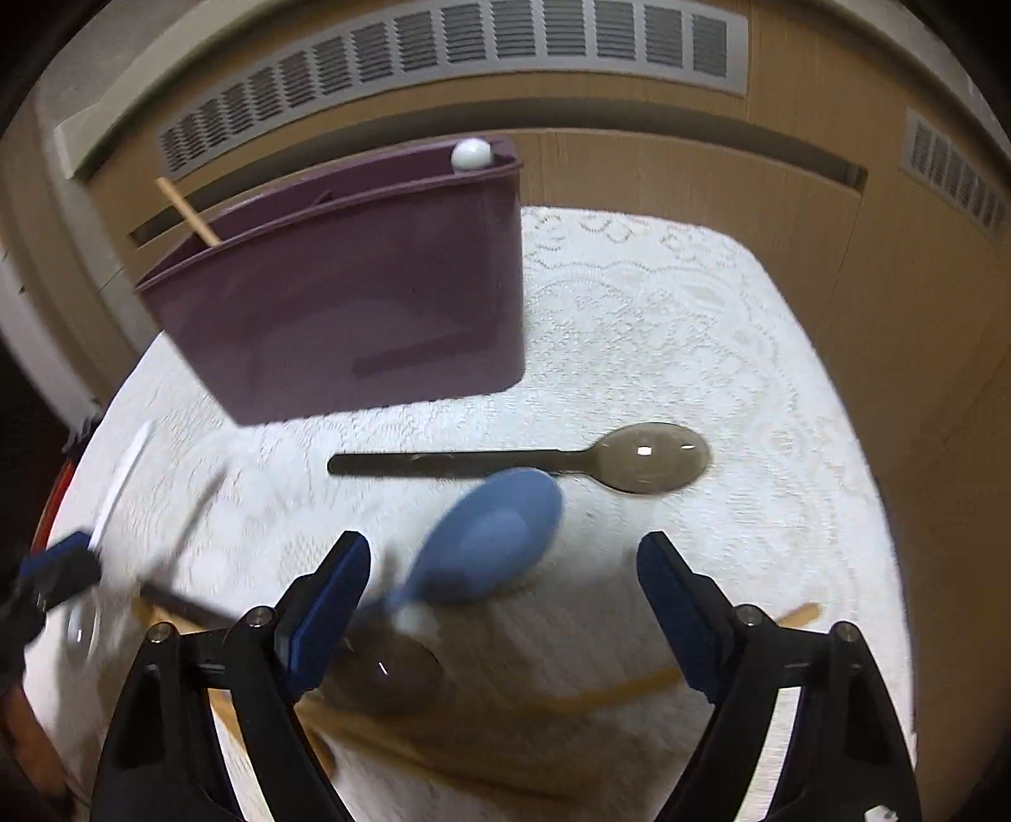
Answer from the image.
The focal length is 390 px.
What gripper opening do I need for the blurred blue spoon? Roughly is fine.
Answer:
0.04 m
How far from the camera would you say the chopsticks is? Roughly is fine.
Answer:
0.10 m
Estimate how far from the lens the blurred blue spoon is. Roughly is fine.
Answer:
0.13 m
